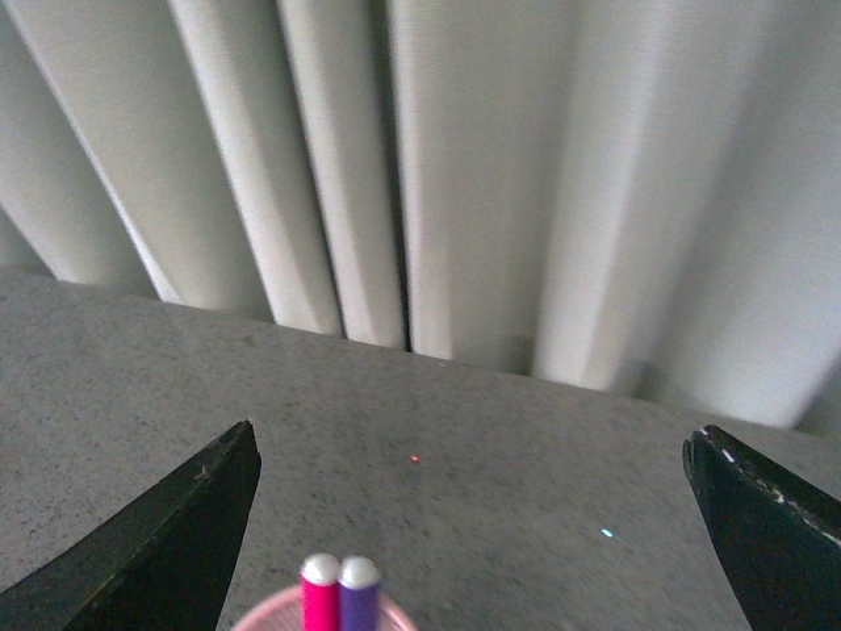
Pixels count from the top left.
At what distance from the camera does the purple pen seen at (360, 575) appear?
=> 196 millimetres
How far forward until the jaws are level with the pink pen seen at (319, 571)?
=> 48 millimetres
Is the purple pen seen at (360, 575) positioned to the left or right of the gripper in this frame?
=> Left
Gripper needs to go left or right to reach the pink pen seen at (319, 571)?
=> Left
